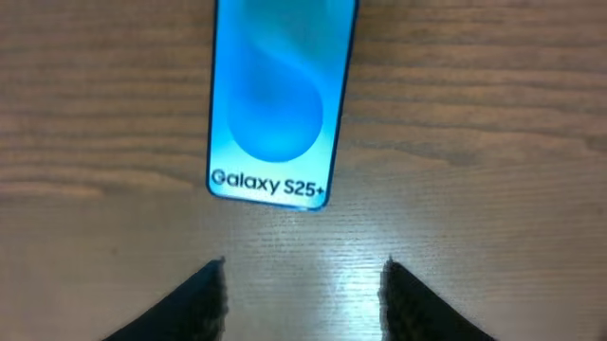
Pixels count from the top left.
the phone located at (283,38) approach-axis distance ahead of gripper ... 0.107 m.
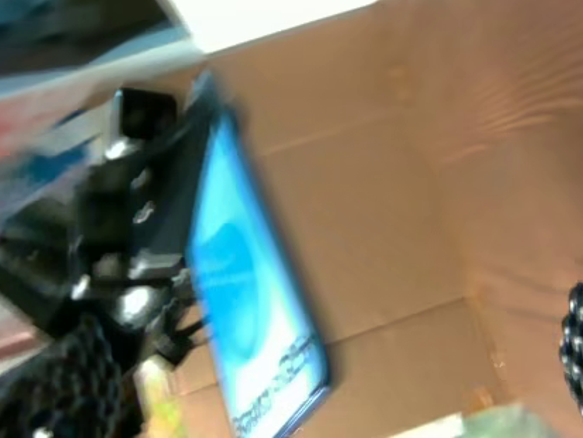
the phone approach-axis distance ahead of gripper ... 0.044 m.
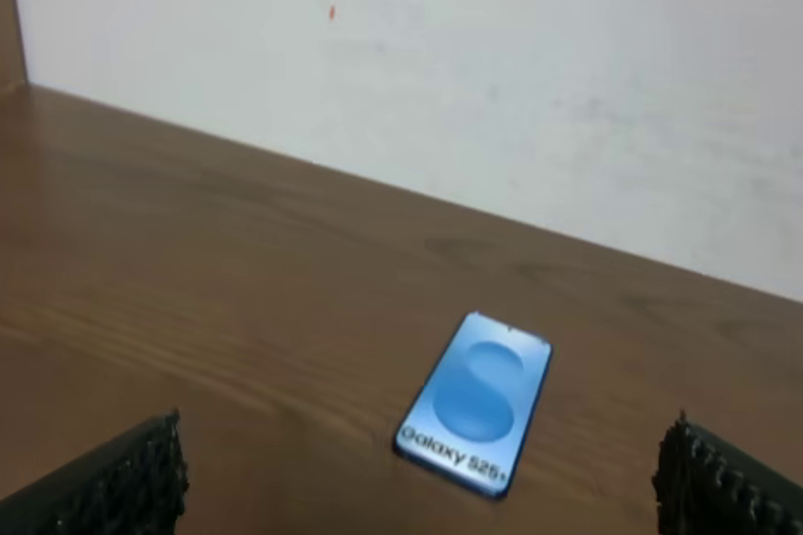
the phone approach-axis distance ahead of gripper ... 0.206 m.
